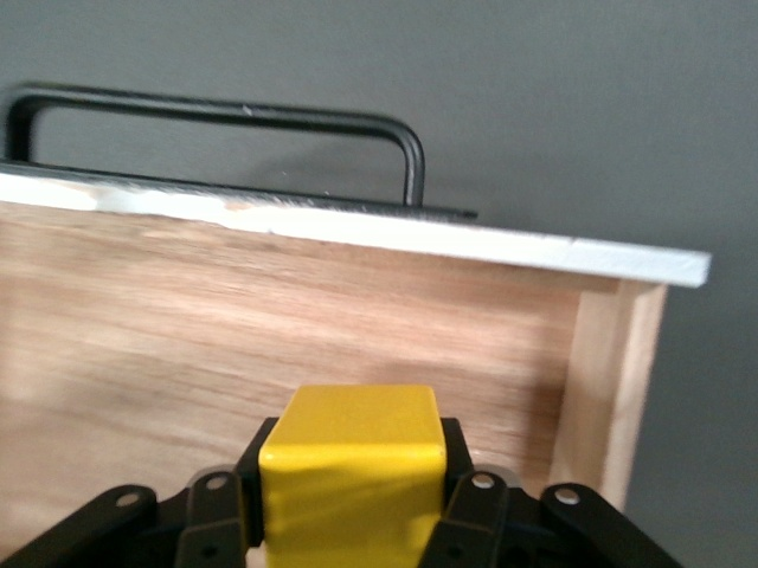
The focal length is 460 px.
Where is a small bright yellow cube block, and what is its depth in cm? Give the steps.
Pixel: (353, 460)
Edge pixels: (262, 476), (443, 476)
Size in pixels = 443 - 262 = 181 px
Actual size ~ 4.8 cm
Distance from the camera = focal length * actual size / size in pixels = 460 * 4.8 / 181 = 12.2 cm
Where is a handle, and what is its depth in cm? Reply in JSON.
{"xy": [30, 99], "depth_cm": 16.7}
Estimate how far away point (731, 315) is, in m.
0.305
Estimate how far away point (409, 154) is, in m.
0.171
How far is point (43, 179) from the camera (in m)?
0.149
